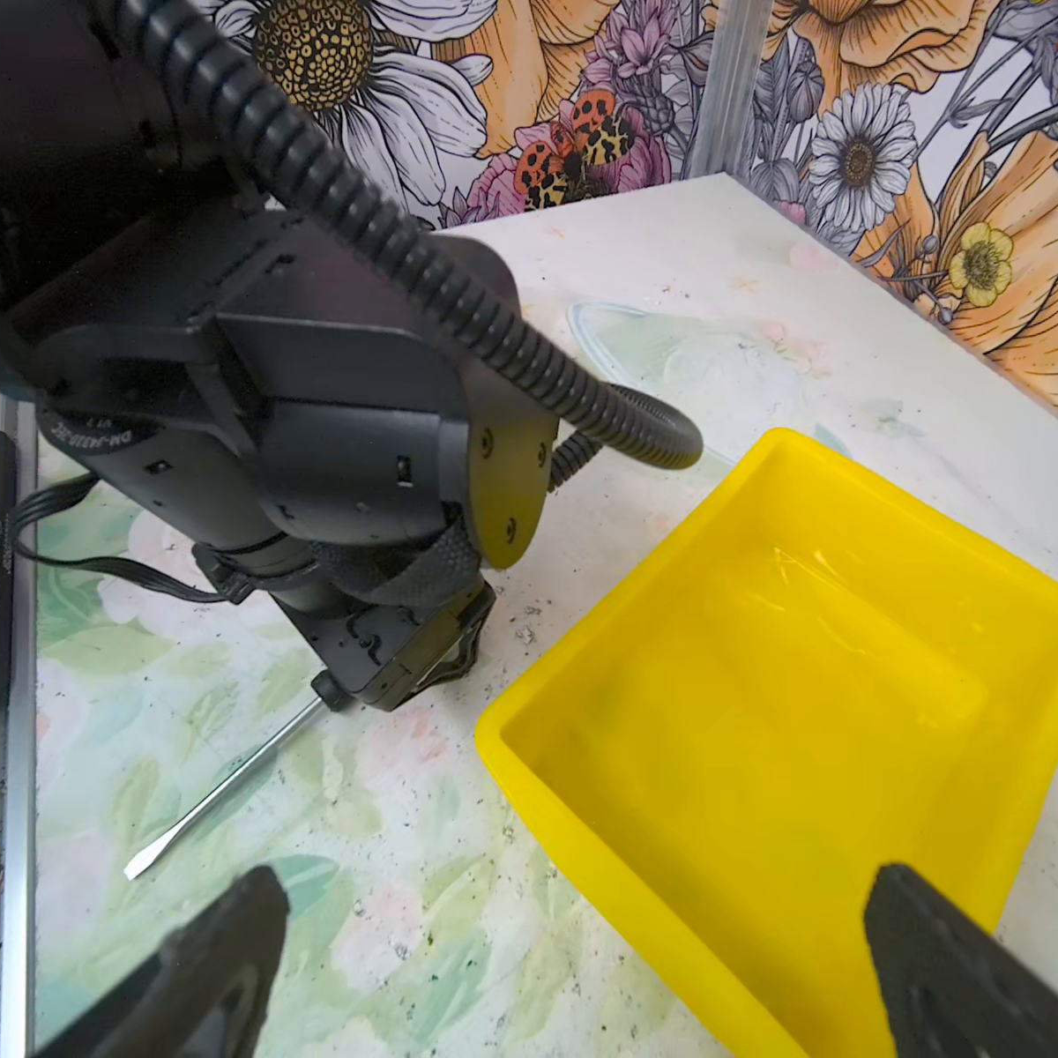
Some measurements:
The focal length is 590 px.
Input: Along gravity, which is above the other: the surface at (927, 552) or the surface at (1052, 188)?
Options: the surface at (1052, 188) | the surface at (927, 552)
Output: the surface at (1052, 188)
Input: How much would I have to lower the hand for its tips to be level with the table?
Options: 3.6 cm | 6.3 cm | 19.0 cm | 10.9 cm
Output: 19.0 cm
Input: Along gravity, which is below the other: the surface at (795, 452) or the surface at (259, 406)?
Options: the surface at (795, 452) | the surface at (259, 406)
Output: the surface at (795, 452)
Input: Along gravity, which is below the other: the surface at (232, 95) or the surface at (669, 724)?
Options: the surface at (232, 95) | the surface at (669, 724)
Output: the surface at (669, 724)
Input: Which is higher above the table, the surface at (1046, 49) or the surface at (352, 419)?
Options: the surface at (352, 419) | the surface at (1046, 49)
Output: the surface at (352, 419)
